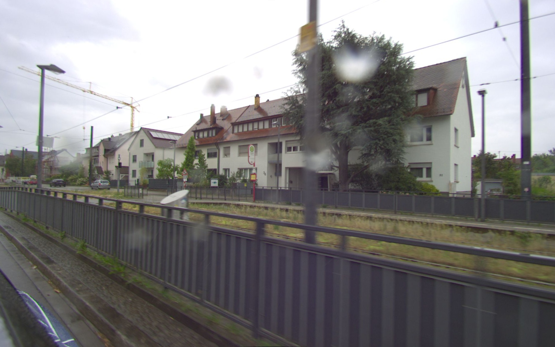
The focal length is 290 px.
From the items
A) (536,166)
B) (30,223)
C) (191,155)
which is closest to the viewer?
(30,223)

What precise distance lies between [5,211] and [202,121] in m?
38.3

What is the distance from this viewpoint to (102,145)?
2508 inches

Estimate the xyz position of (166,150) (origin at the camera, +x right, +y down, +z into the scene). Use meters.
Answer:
(-19.40, -3.95, 52.66)

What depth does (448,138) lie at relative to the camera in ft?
68.9

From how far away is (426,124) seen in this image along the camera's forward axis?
21975 mm

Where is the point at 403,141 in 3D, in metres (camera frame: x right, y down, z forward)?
(8.71, -2.04, 19.29)

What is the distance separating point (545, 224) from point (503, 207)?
3.72 feet

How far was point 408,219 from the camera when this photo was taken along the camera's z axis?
31.4 ft

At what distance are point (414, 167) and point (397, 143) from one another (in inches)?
180

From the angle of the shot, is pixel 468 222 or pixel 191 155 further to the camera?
pixel 191 155

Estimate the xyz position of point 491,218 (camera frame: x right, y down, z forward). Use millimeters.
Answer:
(7585, 1555, 10012)

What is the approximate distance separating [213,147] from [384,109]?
79.7ft

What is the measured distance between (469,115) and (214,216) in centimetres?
2754

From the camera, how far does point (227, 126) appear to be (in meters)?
40.6

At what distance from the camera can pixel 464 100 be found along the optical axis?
2587cm

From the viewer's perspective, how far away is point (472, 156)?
28792mm

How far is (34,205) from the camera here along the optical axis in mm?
7798

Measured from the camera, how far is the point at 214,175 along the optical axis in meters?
37.5

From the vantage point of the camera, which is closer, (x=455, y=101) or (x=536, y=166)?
(x=455, y=101)

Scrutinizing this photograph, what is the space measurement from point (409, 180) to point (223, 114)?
31834mm

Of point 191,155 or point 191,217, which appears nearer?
point 191,217

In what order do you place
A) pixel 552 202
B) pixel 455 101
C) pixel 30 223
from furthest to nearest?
pixel 455 101, pixel 552 202, pixel 30 223
